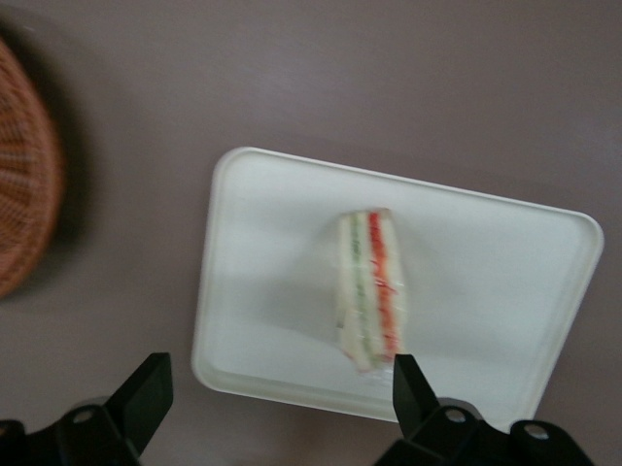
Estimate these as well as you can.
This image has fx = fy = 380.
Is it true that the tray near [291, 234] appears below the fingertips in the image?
No.
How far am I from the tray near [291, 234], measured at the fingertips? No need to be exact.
Something like 0.22 m.
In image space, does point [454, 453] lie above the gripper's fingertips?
No.
